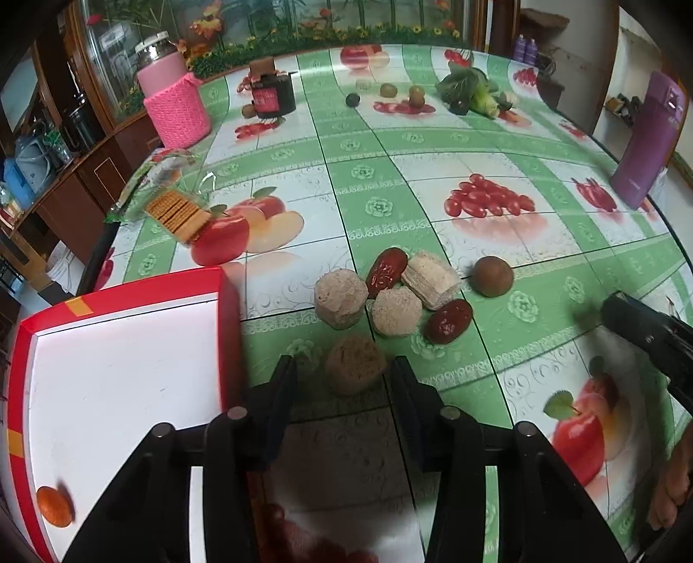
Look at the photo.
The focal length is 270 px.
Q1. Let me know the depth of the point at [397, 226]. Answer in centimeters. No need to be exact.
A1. 17 centimeters

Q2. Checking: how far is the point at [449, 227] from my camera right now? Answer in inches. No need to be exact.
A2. 7 inches

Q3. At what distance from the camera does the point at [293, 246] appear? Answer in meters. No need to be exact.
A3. 0.17 meters

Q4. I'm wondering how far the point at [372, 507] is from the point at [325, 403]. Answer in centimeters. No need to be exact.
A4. 6 centimeters

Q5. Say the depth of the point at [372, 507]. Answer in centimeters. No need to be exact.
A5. 9 centimeters

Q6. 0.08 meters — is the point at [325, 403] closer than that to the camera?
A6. no

